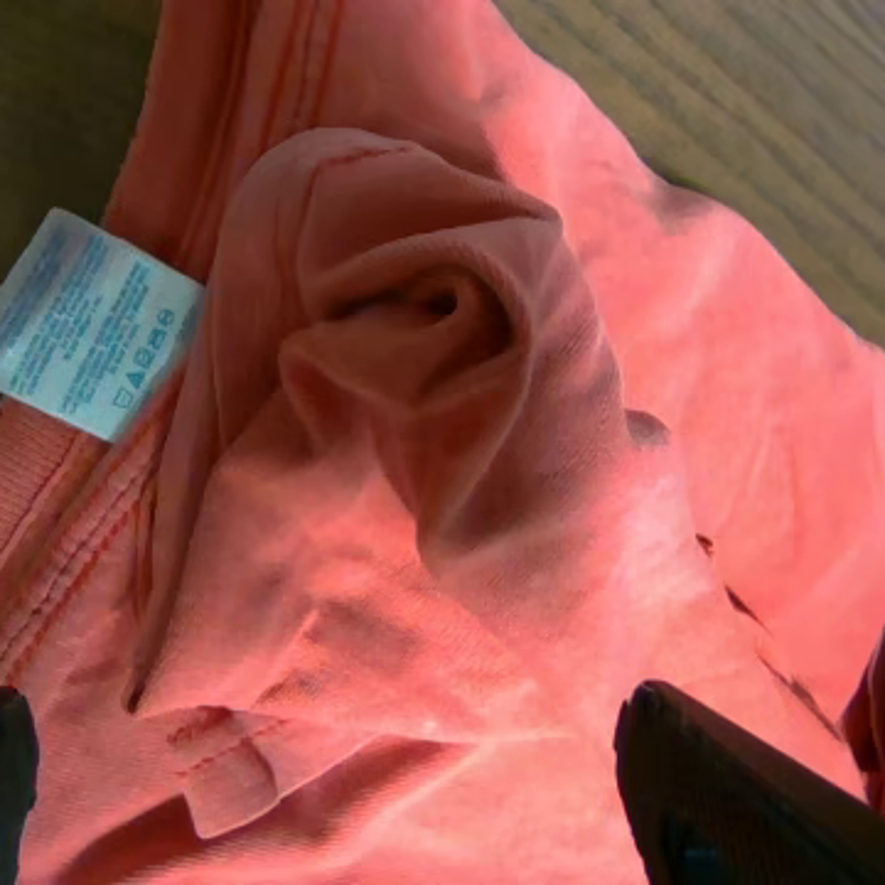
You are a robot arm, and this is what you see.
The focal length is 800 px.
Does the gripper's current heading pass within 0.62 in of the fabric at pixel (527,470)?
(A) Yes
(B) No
(B) No
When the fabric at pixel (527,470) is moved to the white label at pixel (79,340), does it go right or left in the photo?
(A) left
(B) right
(A) left
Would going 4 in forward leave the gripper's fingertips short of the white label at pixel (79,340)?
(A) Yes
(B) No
(B) No
